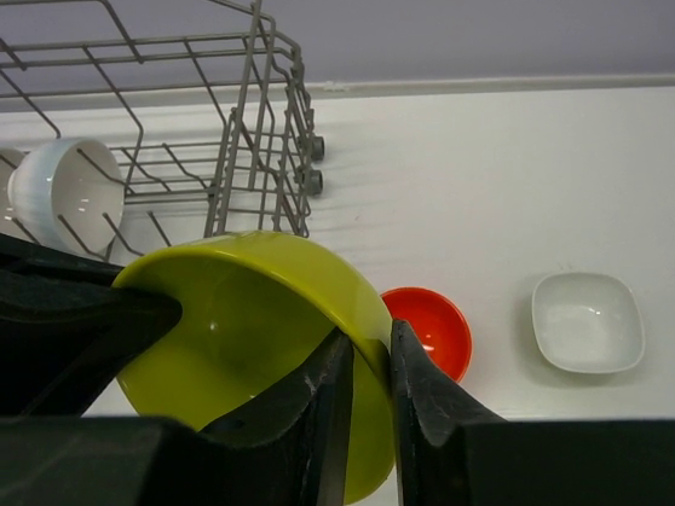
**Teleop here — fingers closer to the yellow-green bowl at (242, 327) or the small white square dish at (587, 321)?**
The yellow-green bowl

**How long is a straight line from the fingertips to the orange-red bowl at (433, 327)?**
About 0.329 meters

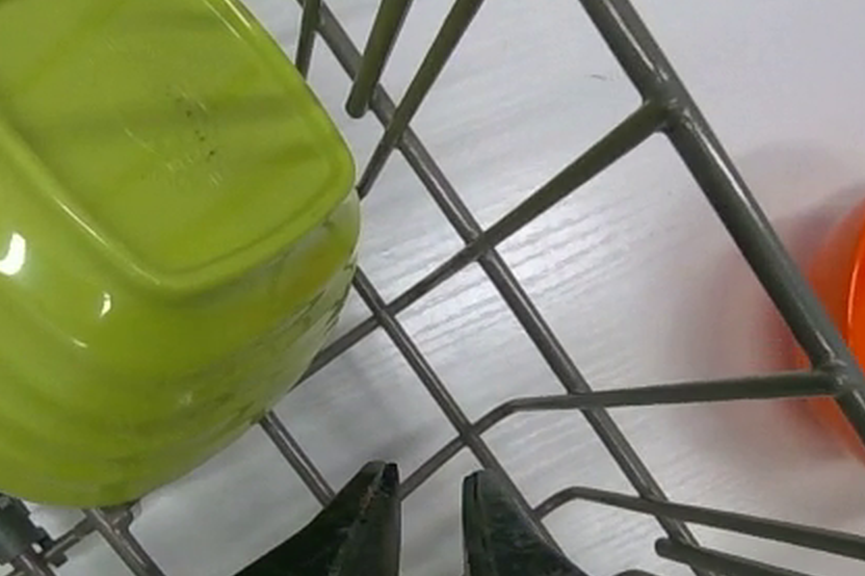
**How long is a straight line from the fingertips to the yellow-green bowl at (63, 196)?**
About 0.076 meters

